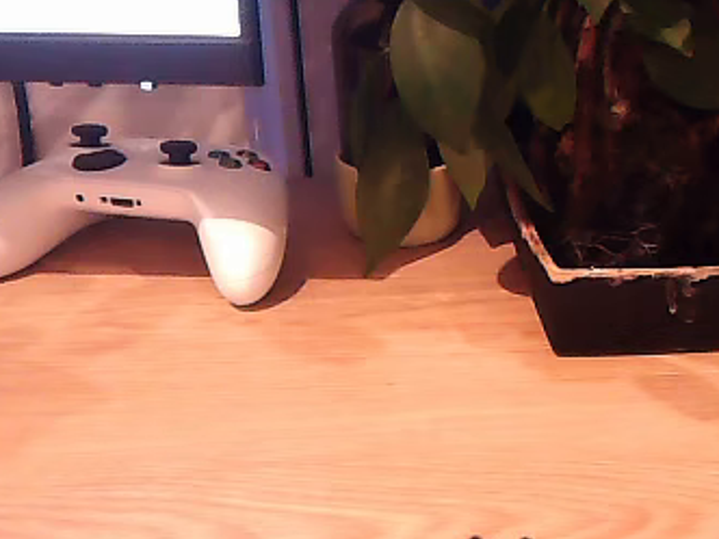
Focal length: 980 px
closest to lens, the spot at (170, 360) or the spot at (55, 152) ... the spot at (170, 360)
the spot at (330, 55) observed depth ... 21.9 inches
the spot at (260, 275) z distance from camera ... 18.0 inches
depth reading for the spot at (193, 438) ... 14.7 inches
